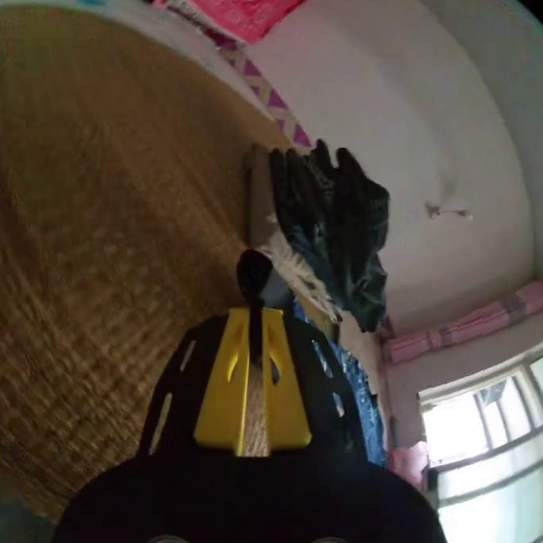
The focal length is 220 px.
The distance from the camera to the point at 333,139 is 73.1 inches.
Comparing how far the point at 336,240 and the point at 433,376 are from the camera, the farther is the point at 433,376.
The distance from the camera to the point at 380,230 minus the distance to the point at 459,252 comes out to -63.4 inches.
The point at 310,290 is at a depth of 20.9 inches.
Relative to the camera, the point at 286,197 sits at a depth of 18.9 inches.
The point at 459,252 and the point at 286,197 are 101.3 inches apart.
